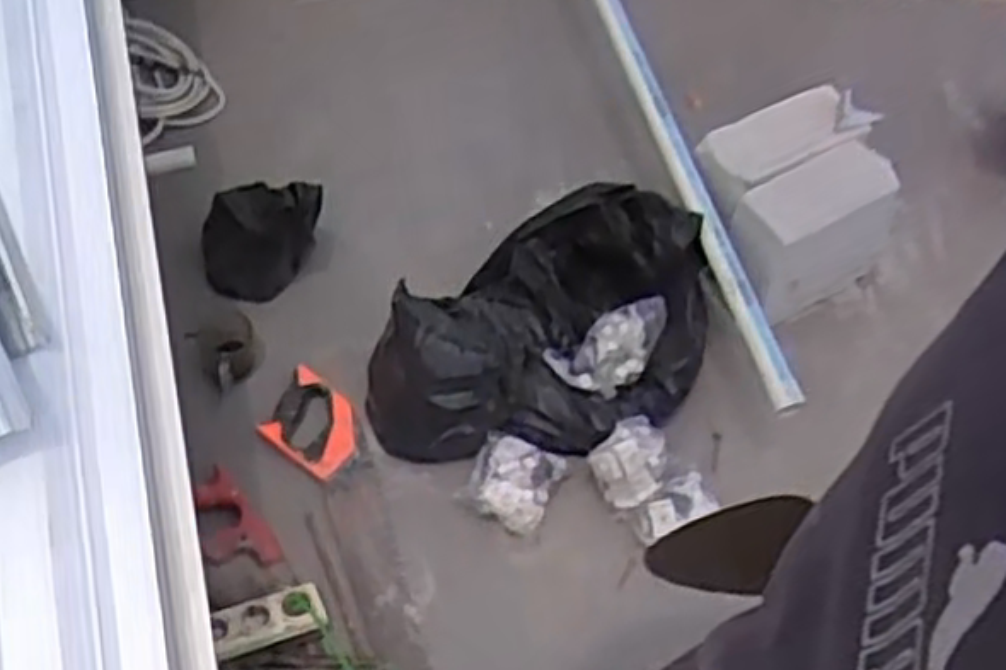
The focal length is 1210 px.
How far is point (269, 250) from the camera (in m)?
1.591
